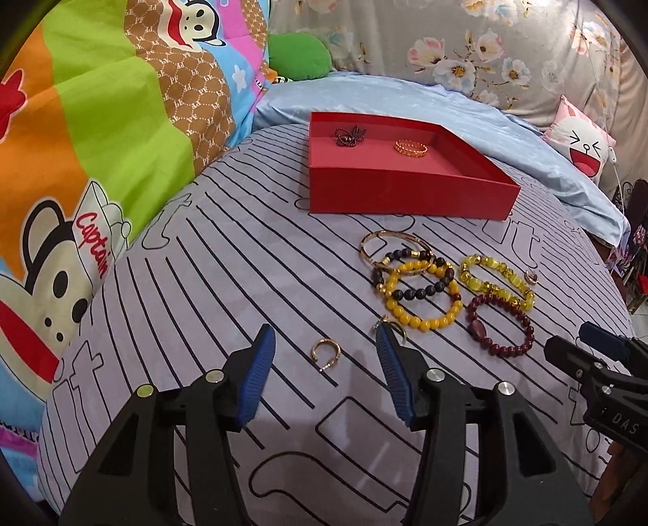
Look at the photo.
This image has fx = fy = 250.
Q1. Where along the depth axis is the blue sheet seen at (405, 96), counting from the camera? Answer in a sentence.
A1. It's 647 millimetres away.

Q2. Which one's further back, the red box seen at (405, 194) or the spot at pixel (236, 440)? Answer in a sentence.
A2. I think the red box seen at (405, 194).

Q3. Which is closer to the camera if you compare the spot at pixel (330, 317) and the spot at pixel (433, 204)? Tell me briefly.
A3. Should be the spot at pixel (330, 317).

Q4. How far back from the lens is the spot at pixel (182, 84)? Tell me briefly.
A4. Maybe 253 millimetres.

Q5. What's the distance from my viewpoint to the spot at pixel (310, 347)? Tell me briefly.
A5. Around 147 millimetres.

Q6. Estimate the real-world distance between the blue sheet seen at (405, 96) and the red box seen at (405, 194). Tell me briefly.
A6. 667 millimetres or so.

